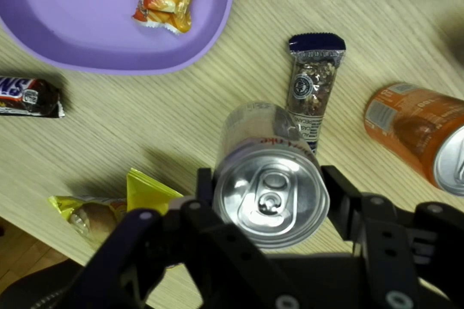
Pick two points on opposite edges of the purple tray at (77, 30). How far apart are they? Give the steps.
Actual span ≈ 15.7 cm
Edges: (12, 37), (218, 37)
Span in the image = 218 − 12 = 206 px
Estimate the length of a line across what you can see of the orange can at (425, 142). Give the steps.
Actual span ≈ 5.9 cm
Edges: (416, 172), (441, 93)
Span in the image = √((441 − 416)² + (172 − 93)²) = 83 px
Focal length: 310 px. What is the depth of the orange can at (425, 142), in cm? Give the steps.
Distance from the camera = focal length × actual span ÷ span in the image = 310 × 5.9 ÷ 83 = 22.0 cm
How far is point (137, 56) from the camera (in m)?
0.267
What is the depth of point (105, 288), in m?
0.081
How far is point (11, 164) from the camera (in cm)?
31.6
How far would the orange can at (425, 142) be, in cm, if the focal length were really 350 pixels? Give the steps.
Distance from the camera = focal length × actual span ÷ span in the image = 350 × 5.9 ÷ 83 = 24.9 cm
